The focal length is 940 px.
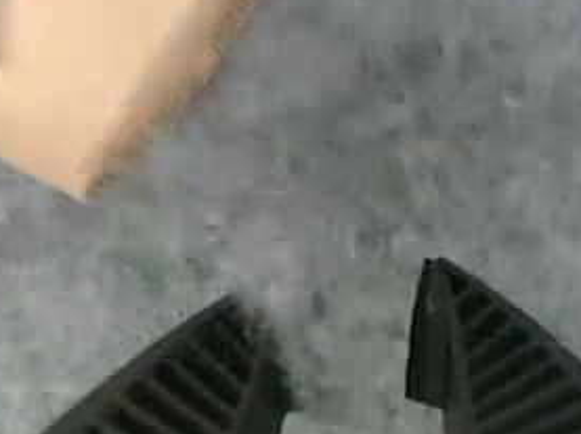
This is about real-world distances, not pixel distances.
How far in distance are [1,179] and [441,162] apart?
0.075 m

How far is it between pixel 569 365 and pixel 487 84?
0.065m

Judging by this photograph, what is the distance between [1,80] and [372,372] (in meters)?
0.081

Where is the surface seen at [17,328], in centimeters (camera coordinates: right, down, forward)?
(-4.5, 1.8, 16.7)

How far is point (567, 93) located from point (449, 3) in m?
0.026

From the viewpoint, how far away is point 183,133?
164 mm

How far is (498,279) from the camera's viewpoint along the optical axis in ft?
0.525

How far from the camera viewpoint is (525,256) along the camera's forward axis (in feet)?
0.523

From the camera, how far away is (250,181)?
163 millimetres

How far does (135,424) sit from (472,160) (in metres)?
0.079

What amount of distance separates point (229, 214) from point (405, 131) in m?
0.033

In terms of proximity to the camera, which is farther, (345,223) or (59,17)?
(345,223)

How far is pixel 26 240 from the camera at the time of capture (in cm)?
16.7

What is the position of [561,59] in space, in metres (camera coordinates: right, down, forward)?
(0.047, -0.027, 0.158)

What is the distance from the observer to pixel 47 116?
0.111 metres

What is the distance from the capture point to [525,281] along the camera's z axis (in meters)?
0.160

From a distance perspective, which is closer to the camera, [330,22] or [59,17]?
[59,17]

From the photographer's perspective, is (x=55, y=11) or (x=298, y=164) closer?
(x=55, y=11)

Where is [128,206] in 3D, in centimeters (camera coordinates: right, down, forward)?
(-2.7, -0.2, 16.5)

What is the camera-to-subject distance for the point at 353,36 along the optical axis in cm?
16.1

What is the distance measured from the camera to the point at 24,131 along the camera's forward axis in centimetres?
11.3
